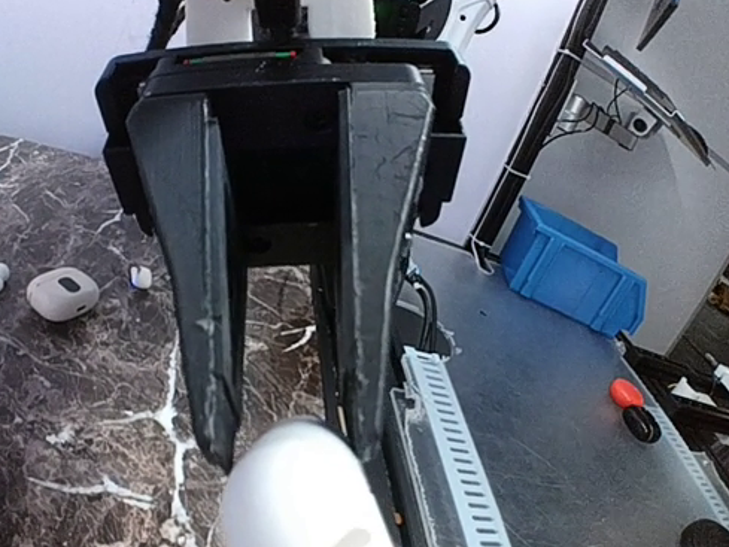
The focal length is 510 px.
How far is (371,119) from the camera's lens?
0.354 feet

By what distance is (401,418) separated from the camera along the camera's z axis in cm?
38.6

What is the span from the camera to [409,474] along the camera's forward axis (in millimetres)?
335

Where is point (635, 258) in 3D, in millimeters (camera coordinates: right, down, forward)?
(658, -43, 1124)

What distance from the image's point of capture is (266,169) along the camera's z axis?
0.138 meters

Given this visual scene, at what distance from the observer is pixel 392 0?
0.683ft

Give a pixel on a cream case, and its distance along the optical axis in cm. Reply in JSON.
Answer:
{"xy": [61, 294], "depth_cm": 31.8}

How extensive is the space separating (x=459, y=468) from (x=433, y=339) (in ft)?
0.575

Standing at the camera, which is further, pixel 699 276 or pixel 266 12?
pixel 699 276

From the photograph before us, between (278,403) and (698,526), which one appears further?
(698,526)

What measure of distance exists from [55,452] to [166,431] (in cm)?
7.1

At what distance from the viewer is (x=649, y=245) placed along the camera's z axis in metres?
1.112

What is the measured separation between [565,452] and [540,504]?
92 mm

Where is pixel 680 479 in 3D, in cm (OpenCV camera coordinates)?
(36.4, 22.3, 47.2)

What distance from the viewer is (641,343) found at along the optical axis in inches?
50.01

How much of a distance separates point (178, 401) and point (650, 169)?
109.3cm

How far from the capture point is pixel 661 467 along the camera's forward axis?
47.8 cm

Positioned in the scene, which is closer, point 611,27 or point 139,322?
point 139,322
